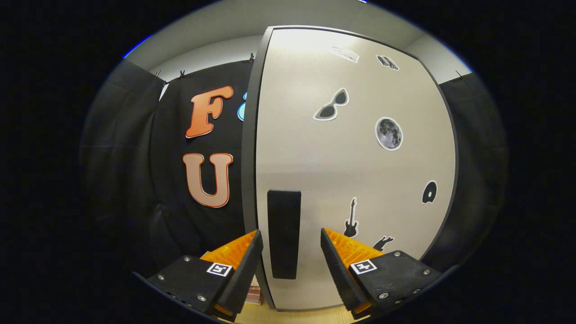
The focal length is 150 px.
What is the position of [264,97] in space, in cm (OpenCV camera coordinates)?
(-3.0, -9.3, 15.4)

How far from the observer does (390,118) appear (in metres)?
0.149

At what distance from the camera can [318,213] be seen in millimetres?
159

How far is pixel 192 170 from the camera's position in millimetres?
501

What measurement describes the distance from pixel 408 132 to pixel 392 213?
13.1 cm

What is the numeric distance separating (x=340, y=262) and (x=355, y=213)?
0.310 feet

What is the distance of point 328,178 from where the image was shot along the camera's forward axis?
0.515 feet

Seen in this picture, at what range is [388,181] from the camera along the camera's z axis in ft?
0.502

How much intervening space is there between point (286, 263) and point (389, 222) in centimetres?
15.3

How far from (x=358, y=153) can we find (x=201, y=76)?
0.803 meters

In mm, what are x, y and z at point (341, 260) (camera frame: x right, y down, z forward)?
(37, 77, 77)

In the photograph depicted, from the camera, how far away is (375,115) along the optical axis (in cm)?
15.0

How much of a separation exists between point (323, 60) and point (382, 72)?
9.8cm

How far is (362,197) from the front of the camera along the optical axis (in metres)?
0.156

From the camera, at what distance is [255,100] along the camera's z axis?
155 millimetres

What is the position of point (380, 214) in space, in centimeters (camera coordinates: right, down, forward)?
(12.3, 7.5, 15.5)

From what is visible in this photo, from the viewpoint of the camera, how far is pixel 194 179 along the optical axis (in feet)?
1.649

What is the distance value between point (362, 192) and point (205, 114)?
0.620 metres
